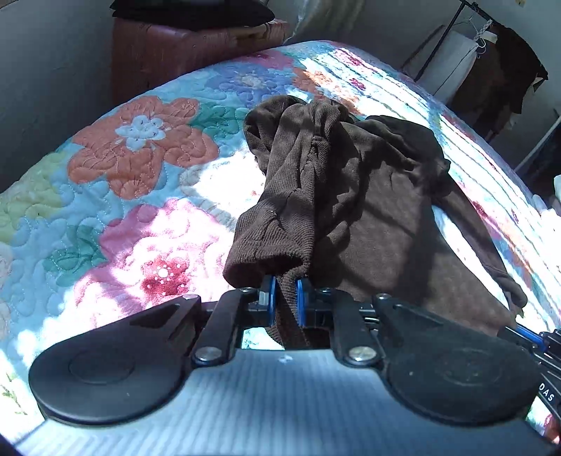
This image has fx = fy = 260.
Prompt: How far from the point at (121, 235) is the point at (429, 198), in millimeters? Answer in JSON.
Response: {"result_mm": 415}

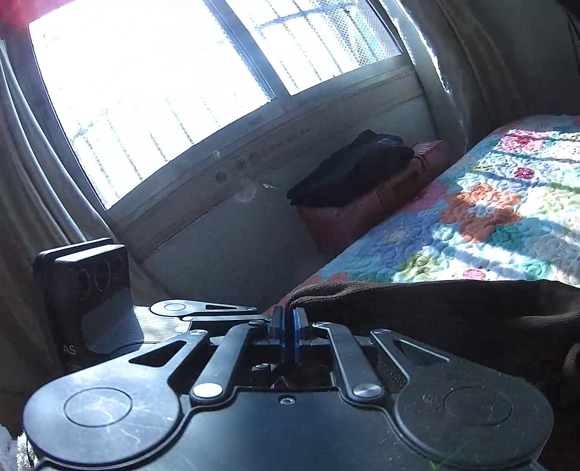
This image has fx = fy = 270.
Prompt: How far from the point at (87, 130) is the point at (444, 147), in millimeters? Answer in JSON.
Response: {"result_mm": 1184}

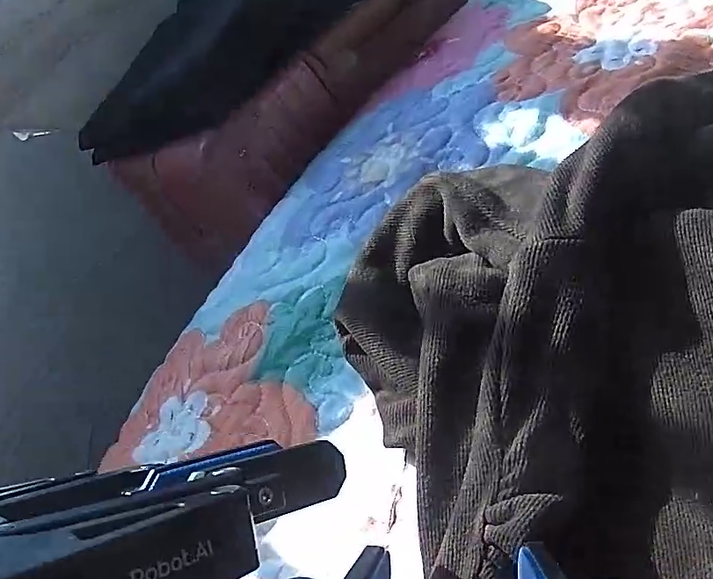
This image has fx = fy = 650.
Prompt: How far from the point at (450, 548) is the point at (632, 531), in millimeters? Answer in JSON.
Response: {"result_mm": 61}

